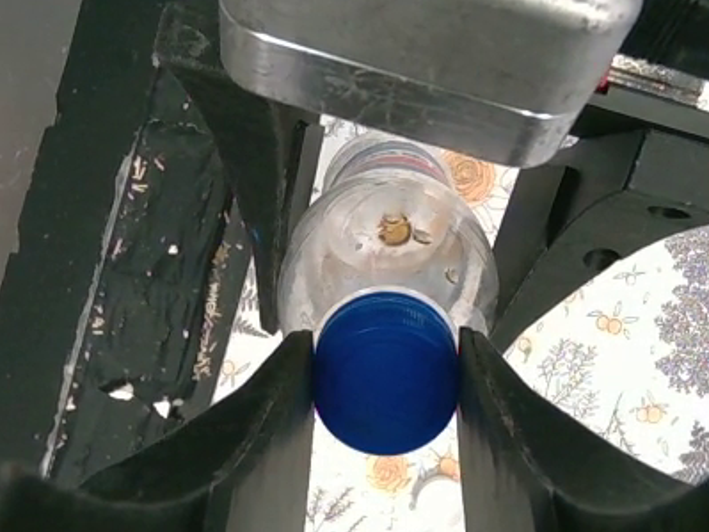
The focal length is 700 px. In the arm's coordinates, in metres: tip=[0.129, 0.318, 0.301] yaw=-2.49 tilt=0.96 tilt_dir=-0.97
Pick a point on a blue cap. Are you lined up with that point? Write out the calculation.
Blue cap: at (384, 394)
Where the gripper would land, going straight down: (388, 345)
Offset right in the image ≈ -0.002 m
Offset up in the image ≈ -0.009 m
Image right, in the arm's axes = (cos(yaw), sin(yaw)) = (cos(-2.49), sin(-2.49)) = (-0.795, -0.606)
Image up, in the arm's axes = (-sin(yaw), cos(yaw)) = (0.606, -0.795)
Move = offset right · image right + offset up · image up = -0.002 · (-0.795, -0.606) + (-0.009) · (0.606, -0.795) = (-0.004, 0.008) m
Target = tip + move = (0.129, 0.318) + (-0.004, 0.008) = (0.125, 0.326) m
Distance to move = √((-0.004)² + 0.008²) = 0.009 m
Lined up (within 0.02 m)? 0.009 < 0.02, so yes
